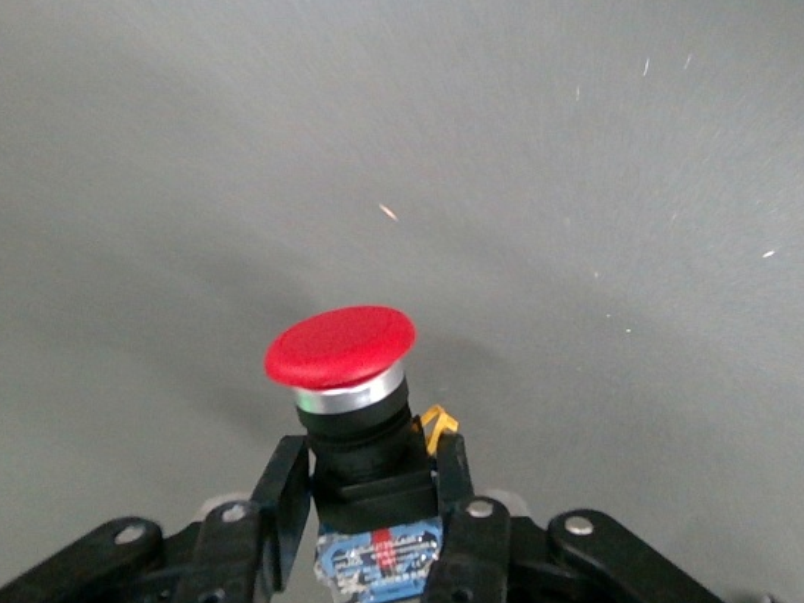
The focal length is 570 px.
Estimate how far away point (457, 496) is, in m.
0.126
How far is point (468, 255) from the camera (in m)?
0.216
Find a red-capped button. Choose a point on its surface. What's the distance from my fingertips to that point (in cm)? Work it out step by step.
Where the fingertips would meet: pixel (372, 492), depth ≈ 16.4 cm
Red-capped button: pixel (340, 347), depth ≈ 13.4 cm
Ahead = object depth - fingertip depth = 13.4 - 16.4 = -3.0 cm
Right of the fingertips ≈ -0.6 cm
Down from the fingertips ≈ -4.6 cm
Distance = sqrt(ahead^2 + right^2 + down^2) = sqrt((-3.0)^2 + (-0.6)^2 + (-4.6)^2) = 5.5 cm
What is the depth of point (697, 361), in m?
0.223
